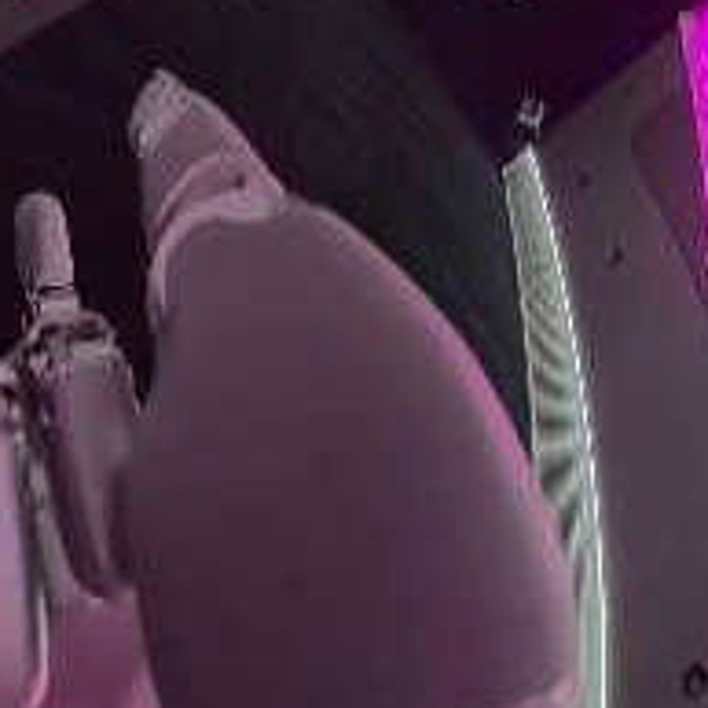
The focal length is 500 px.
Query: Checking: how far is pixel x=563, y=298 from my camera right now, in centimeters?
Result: 213.6 centimeters
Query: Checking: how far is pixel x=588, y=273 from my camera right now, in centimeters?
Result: 213.7 centimeters
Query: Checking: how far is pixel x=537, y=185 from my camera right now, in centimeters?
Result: 265.9 centimeters
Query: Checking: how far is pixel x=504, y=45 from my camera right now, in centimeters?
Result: 260.6 centimeters
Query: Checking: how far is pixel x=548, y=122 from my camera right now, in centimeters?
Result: 282.5 centimeters
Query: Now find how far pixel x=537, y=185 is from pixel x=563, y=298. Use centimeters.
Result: 75.1 centimeters
